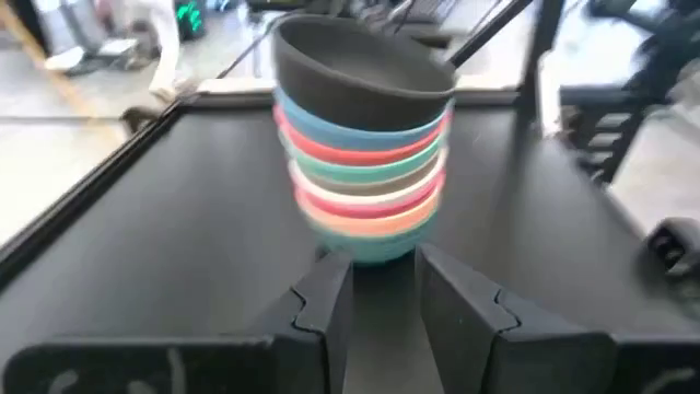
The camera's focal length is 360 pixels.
Which direction, left or right, aligns the end effector with the turquoise bowl at (336,173)?
=> left
What advance is still needed to bring the fingertips level with the turquoise bowl at (336,173) in cm? No need to be exact. Don't use digits.
=> nineteen centimetres
